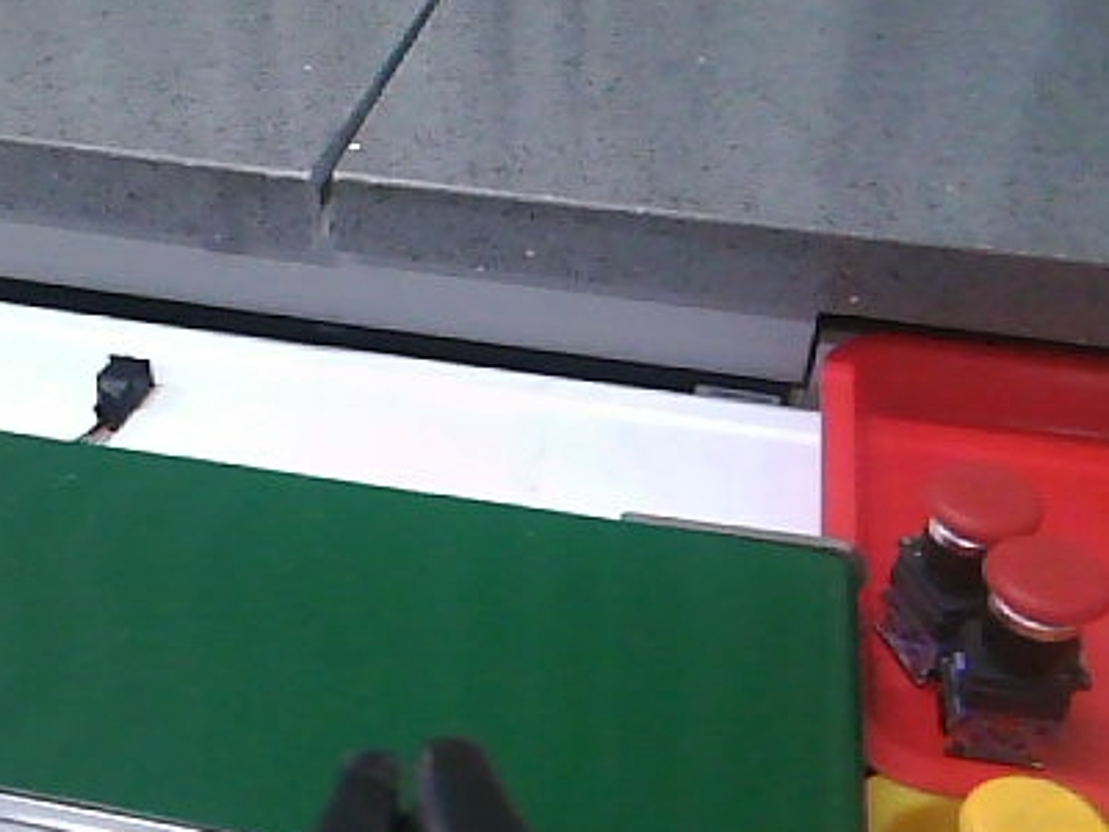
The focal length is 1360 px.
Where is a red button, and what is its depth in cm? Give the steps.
Location: (980, 501)
Endpoints: (930, 515), (1032, 490)
Apparent size = sqrt((1032 - 930)^2 + (515 - 490)^2) = 105 px
True size ≈ 3.4 cm
Depth = focal length * true size / apparent size = 1360 * 3.4 / 105 = 44.0 cm
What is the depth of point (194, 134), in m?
0.623
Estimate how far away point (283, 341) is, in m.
0.669
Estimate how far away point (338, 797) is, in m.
0.103
